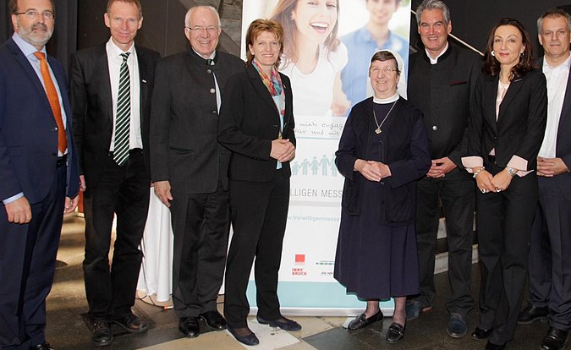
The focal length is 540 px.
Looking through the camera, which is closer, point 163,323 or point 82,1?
point 163,323

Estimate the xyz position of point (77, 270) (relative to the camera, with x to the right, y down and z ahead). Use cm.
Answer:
(-167, 76, 435)

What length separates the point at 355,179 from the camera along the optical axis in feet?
10.0

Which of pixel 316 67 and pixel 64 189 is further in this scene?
pixel 316 67

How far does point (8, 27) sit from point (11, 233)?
6.87 m

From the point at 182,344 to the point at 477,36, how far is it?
7803 mm

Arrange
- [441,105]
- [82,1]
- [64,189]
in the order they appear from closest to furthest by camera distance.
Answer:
[64,189] → [441,105] → [82,1]

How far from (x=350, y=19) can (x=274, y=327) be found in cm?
195

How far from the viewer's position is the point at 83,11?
359 inches

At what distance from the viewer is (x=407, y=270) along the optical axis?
3.04m

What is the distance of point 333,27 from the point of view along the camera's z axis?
331 centimetres

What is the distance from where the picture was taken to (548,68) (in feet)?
10.0

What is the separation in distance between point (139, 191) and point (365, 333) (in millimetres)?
1572

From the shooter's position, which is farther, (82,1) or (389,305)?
(82,1)

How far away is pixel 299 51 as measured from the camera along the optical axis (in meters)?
3.34

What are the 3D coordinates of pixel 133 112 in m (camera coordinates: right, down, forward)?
(-0.82, -0.34, 2.92)

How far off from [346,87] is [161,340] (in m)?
1.86

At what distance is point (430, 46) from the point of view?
127 inches

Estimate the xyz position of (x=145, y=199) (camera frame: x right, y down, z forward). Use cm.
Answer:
(-80, 14, 307)

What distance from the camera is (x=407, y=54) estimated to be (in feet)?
10.9

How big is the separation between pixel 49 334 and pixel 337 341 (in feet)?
5.45

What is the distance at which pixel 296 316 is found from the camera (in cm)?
347

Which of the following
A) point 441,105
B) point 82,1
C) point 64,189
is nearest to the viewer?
point 64,189
